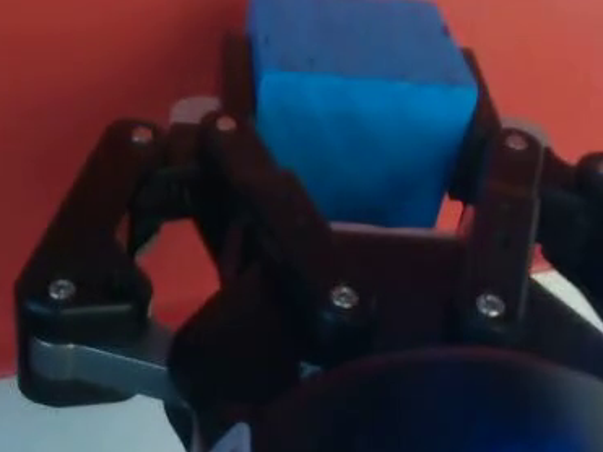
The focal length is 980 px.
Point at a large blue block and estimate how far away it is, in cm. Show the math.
Position in the image: (368, 88)
Opposite edges: (257, 99), (469, 119)
Apparent span = sqrt((469 - 257)^2 + (119 - 99)^2) = 213 px
Physical span: about 4.2 cm
Depth = focal length * physical span / apparent span = 980 * 4.2 / 213 = 19.3 cm
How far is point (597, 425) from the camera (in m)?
0.115
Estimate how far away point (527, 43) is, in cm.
29.6
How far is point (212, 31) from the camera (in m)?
0.288
